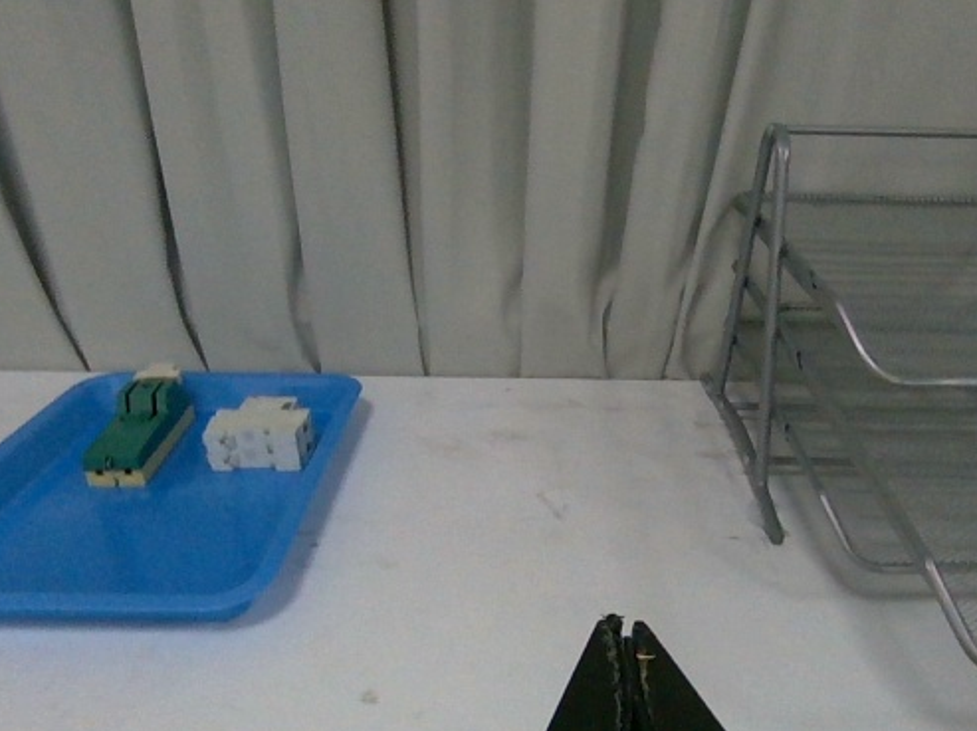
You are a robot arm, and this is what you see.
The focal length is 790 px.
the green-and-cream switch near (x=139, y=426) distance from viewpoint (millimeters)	643
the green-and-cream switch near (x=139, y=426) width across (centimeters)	6
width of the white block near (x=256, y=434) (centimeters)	8
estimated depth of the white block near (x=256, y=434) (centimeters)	63
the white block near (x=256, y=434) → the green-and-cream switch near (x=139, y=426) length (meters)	0.10
